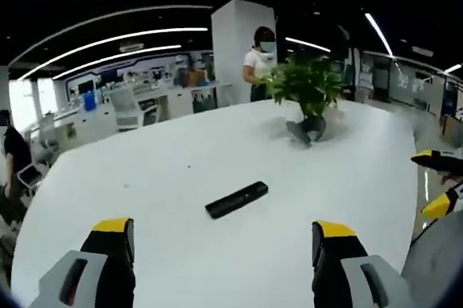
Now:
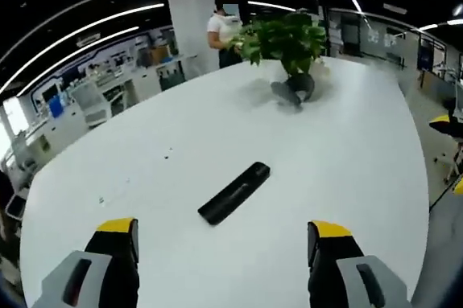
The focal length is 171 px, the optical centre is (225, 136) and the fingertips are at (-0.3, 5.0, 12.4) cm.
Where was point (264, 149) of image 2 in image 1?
[269, 174]
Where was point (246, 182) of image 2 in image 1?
[248, 194]
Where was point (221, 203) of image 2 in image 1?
[225, 204]
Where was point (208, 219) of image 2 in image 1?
[213, 215]
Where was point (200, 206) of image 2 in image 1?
[207, 203]
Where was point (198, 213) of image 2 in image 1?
[205, 208]
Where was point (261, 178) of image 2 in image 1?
[260, 193]
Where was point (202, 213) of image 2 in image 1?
[208, 209]
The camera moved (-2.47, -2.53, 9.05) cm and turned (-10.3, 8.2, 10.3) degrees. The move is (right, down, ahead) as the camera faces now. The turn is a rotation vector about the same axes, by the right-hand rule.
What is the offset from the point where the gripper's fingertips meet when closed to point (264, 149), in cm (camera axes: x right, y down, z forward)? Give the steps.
In image 1: (269, 174)
Lens distortion: too large to triangulate
Depth by eye: about 37.2 cm
Right of the camera: about 8.7 cm
Down from the camera: about 3.1 cm
Offset = (right, down, depth) - fingertips = (8.7, 3.1, 37.2) - (-0.3, 5.0, 12.4) = (9.0, -1.9, 24.8) cm
Is that point where the fingertips would close? no
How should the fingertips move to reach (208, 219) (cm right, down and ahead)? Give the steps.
In image 1: (213, 215)
Lens distortion: small
Without the rotation = (213, 215) rotated by (10.3, -8.2, -10.3) degrees = (201, 184)
Disparity in y = 184 - 219 = -35 px
Pixels from centre = 184 - 136 = 48 px
Depth = (focal length * move down - pixels from centre * move ahead) / disparity = (171 * (-2.53) - 48 * 9.05) / (-35) = (-432.63 - 434.4) / (-35) = -867.03 / (-35) = 24.8 cm
Right of the camera: about -2.6 cm
Down from the camera: about 13.4 cm
Offset = (right, down, depth) - fingertips = (-2.6, 13.4, 24.8) - (-0.3, 5.0, 12.4) = (-2.3, 8.4, 12.4) cm
Is that point where the fingertips would close? no
